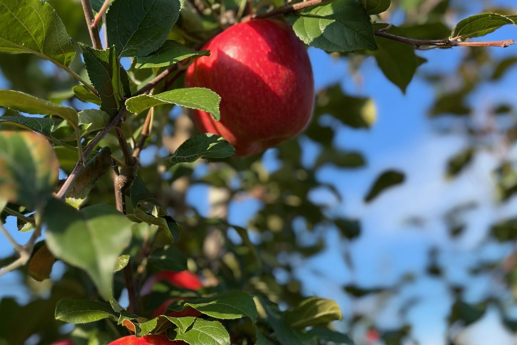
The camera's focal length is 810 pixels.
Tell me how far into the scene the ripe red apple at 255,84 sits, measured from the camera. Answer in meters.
The depth is 0.495m.
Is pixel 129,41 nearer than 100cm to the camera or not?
Yes.
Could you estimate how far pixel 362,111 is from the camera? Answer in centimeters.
77.8cm or so.
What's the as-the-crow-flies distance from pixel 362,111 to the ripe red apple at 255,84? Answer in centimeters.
Approximately 31.1cm.
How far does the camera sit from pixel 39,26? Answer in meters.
Depth: 0.426m.
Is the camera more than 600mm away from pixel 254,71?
No.
